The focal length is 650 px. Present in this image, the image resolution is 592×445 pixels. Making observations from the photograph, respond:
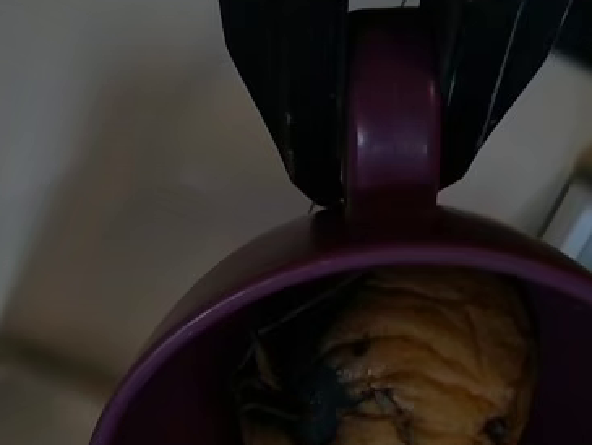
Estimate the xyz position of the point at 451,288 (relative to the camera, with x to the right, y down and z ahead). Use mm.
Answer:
(26, 11, 105)

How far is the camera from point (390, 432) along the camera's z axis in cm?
10.6

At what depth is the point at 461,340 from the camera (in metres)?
0.10

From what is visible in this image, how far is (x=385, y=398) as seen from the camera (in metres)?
0.10

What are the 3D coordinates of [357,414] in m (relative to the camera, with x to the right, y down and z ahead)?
(0.011, 0.033, 0.108)

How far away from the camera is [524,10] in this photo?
6.9cm

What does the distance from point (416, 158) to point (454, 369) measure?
1.65 inches

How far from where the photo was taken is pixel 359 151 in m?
0.08

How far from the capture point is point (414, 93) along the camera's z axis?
0.08 meters

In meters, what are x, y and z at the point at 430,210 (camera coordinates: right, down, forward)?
(0.017, -0.001, 0.083)

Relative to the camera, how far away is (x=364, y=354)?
0.346ft

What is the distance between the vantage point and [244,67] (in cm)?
7.5

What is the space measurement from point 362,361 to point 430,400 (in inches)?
0.51

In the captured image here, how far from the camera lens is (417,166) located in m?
0.08
